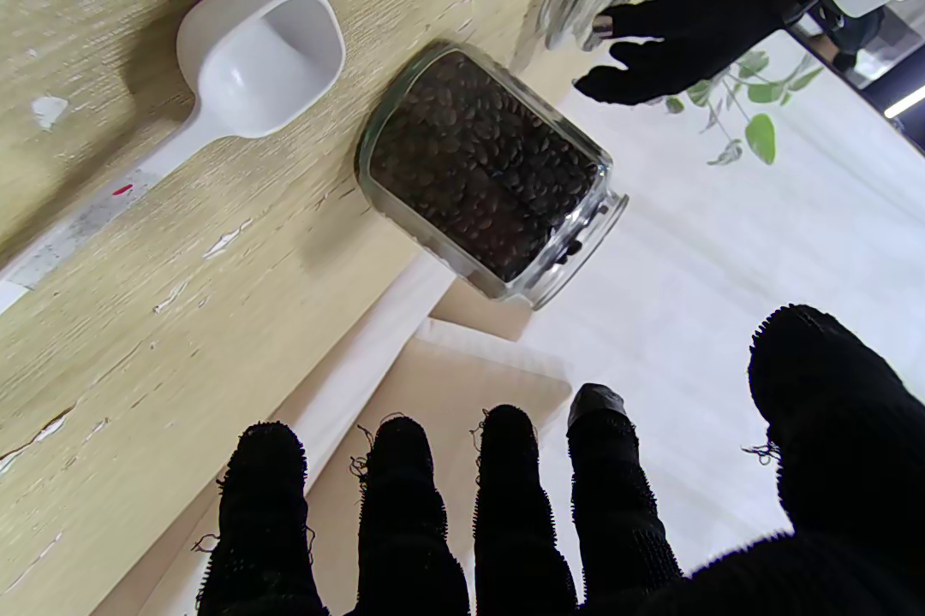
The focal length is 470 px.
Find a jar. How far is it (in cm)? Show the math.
Pixel: (483, 172)
Opposite edges: (384, 93), (588, 257)
Size in the image = √((588 − 384)² + (257 − 93)²) = 262 px
True size ≈ 14.1 cm
Depth = focal length × true size ÷ size in the image = 470 × 14.1 ÷ 262 = 25.3 cm
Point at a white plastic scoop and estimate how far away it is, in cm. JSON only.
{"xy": [259, 45], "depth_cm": 14.0}
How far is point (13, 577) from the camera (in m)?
0.247
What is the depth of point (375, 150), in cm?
25.8
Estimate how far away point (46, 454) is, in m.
0.202
